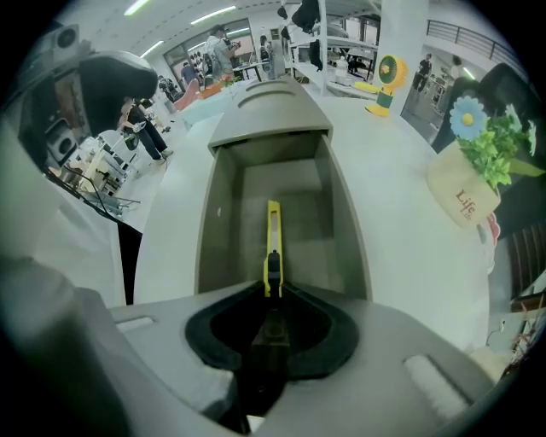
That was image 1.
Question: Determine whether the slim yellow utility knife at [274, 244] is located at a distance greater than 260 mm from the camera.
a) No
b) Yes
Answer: a

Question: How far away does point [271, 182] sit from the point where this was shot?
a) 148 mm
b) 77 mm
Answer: a

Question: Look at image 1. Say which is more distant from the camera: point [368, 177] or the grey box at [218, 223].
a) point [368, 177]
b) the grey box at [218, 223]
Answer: a

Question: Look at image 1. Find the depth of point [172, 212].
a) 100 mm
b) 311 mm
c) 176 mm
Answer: c

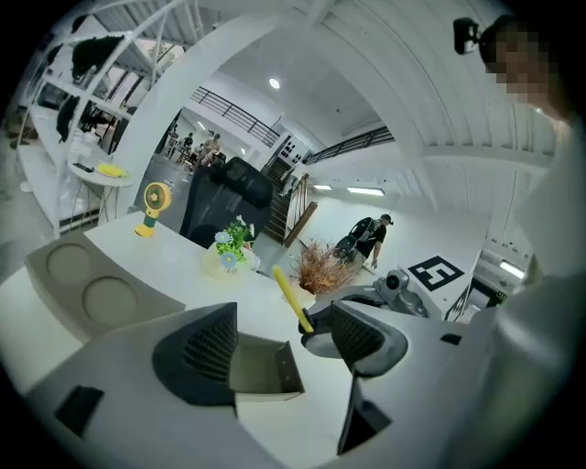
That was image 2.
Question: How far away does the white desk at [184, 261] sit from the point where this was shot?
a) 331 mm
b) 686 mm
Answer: a

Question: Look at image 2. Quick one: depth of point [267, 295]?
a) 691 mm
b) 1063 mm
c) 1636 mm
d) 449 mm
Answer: d

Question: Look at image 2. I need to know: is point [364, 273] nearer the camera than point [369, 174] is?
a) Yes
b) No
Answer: a

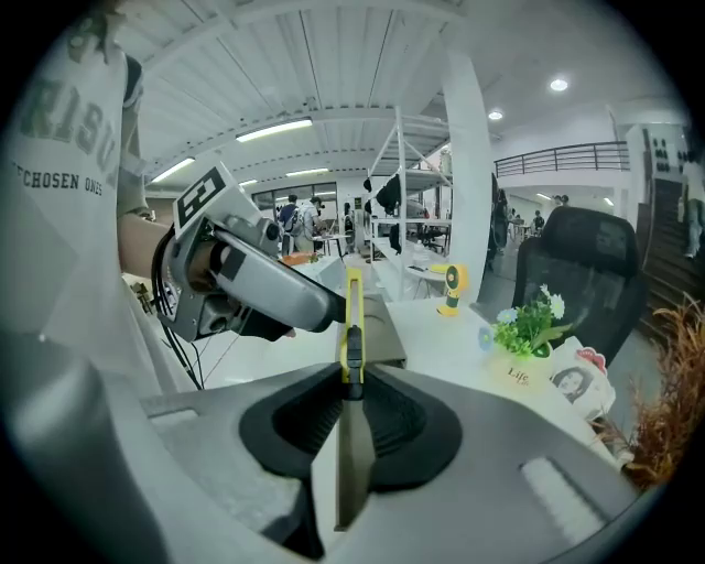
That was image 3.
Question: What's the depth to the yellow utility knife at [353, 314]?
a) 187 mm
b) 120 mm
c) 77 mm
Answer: b

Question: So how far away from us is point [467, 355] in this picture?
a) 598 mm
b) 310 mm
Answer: b

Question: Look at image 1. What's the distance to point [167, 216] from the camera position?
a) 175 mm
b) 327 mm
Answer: a

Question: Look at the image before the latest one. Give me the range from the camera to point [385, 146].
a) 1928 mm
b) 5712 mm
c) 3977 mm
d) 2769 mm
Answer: a

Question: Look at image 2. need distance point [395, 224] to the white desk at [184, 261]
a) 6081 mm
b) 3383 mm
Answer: b

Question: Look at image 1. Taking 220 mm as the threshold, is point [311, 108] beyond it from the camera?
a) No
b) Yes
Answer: a

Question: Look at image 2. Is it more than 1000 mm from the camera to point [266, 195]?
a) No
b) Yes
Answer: a

